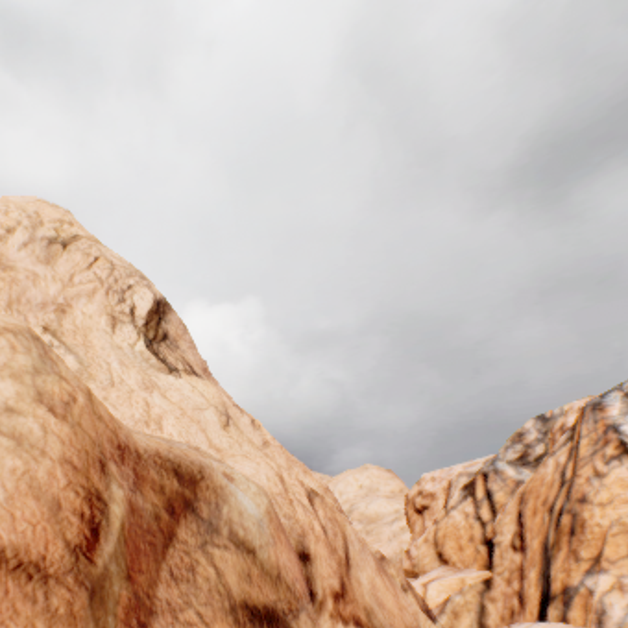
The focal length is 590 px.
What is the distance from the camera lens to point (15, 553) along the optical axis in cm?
433

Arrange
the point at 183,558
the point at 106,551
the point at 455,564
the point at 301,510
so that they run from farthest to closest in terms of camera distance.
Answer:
the point at 455,564, the point at 301,510, the point at 183,558, the point at 106,551

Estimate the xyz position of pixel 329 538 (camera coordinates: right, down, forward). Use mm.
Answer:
(273, 4637, 11863)

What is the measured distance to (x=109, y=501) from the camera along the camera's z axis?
5.54 m

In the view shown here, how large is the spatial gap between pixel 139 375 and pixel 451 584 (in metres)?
27.5

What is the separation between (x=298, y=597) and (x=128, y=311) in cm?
902

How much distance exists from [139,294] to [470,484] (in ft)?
95.0

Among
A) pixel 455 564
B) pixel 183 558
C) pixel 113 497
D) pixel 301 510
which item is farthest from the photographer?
pixel 455 564

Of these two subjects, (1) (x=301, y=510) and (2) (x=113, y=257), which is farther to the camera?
(2) (x=113, y=257)

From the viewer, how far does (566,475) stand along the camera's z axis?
77.6ft

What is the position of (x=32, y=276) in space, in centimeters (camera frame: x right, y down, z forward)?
(-709, -93, 1411)

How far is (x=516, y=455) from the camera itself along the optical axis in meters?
37.2

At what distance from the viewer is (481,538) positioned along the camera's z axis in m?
35.0

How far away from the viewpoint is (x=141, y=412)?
11.3 metres

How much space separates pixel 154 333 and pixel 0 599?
11.1 metres

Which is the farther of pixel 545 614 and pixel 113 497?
pixel 545 614

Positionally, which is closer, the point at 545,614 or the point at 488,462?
the point at 545,614

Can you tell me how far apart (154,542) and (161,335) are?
9182 mm

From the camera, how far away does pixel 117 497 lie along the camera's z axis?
5.74 m

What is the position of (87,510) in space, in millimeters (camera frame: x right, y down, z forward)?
(-2115, 1840, 5104)

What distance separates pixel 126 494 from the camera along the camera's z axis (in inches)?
237

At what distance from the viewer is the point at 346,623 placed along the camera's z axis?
10186mm

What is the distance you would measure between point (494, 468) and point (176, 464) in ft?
106
